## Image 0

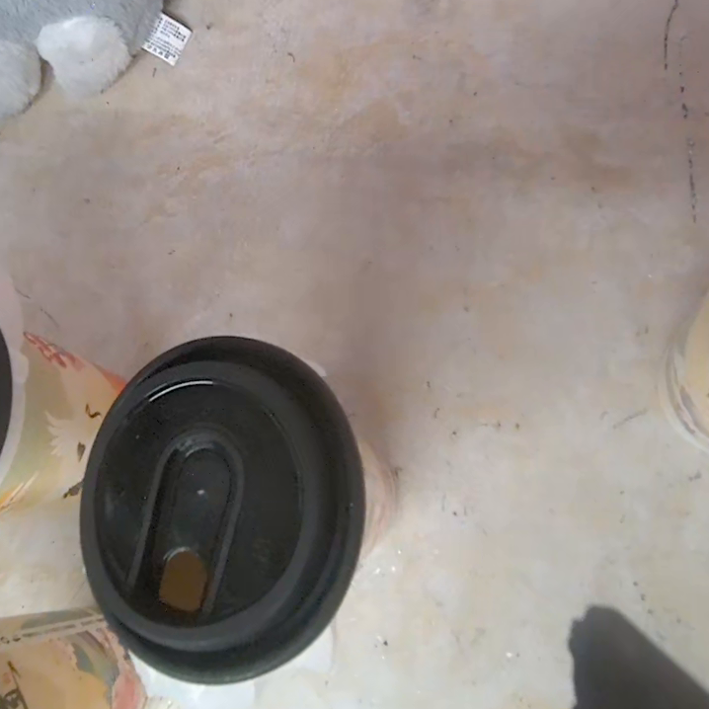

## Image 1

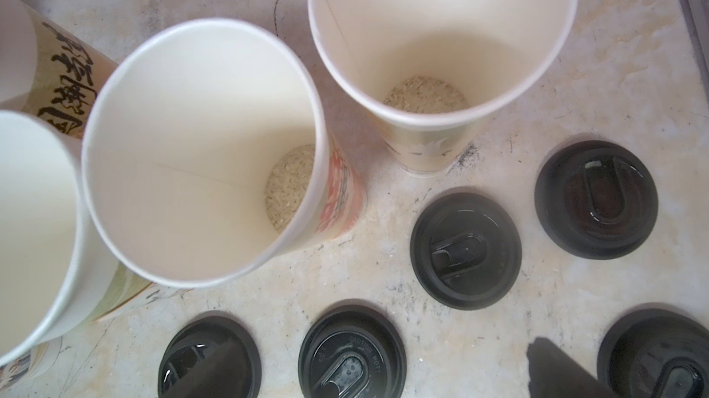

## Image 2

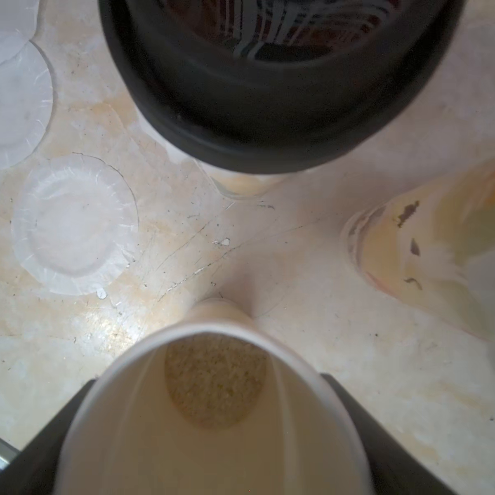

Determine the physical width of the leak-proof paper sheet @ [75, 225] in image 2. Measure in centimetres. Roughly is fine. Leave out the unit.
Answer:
12
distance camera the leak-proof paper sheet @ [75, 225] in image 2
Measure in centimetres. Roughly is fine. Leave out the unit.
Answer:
25
